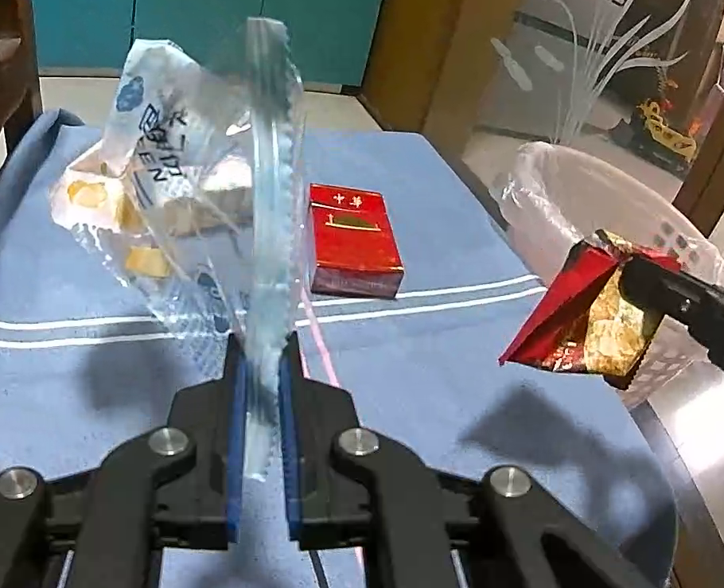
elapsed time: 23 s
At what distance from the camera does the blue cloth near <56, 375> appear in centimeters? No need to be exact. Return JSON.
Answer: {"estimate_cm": 20}
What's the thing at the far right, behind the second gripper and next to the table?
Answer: It's a white waste bin with holes in its side and a plastic liner.
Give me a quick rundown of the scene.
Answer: A black two-jaw gripper is holding a clear plastic bag with some printing on it, above a surface covered in blue cloth with white stripes. A red box sits on the cloth, and another black gripper on the right holds a red and gold wrapper near a white bin. Teal panels and a glass door with a white plant-like pattern are in the background.
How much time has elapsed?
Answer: 23 s have elapsed.
